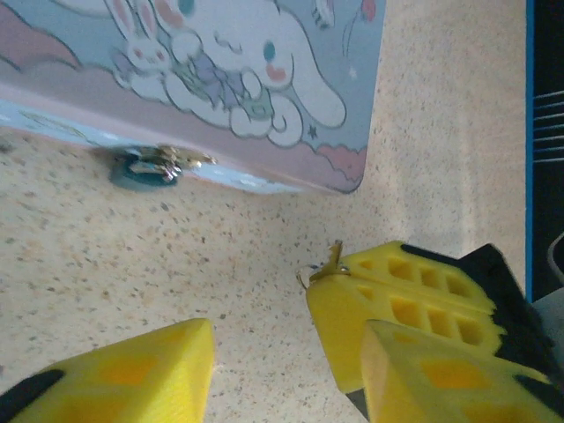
### Between the spot at pixel (204, 277) and the spot at pixel (441, 36), what's closest to the camera? Answer in a sentence.
The spot at pixel (204, 277) is the nearer one.

### Hey, which is nearer the camera, the spot at pixel (344, 110) or the spot at pixel (308, 358)? Answer in a sentence.
The spot at pixel (344, 110) is in front.

### Estimate how far from the lens the spot at pixel (154, 285) is. [centimeters] No need to be exact. Answer in a sentence.
It's roughly 18 cm from the lens.

### Which has the larger depth value, the spot at pixel (462, 182) or the spot at pixel (124, 220)? Tell me briefly.
Probably the spot at pixel (462, 182).

### What's the spatial distance between the spot at pixel (124, 220) and the spot at pixel (308, 358) (centimeters)? No need to be exact. Tell me briefly.
About 16 cm, straight-line.

